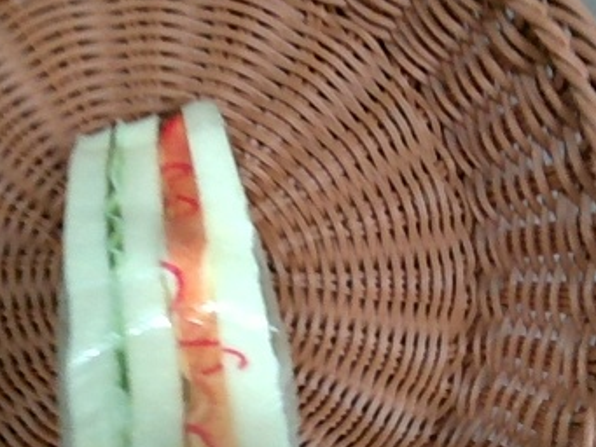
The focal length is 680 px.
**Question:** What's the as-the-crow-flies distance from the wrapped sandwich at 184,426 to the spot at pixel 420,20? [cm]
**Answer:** Roughly 14.4 centimeters.

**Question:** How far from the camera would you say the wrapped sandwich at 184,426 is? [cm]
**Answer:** Roughly 14.5 centimeters.

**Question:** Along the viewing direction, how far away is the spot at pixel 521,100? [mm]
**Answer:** Roughly 208 millimeters.

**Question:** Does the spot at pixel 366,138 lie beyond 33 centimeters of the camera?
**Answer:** No.

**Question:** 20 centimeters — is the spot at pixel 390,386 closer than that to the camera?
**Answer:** No.

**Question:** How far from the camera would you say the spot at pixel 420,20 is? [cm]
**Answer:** Roughly 21.7 centimeters.

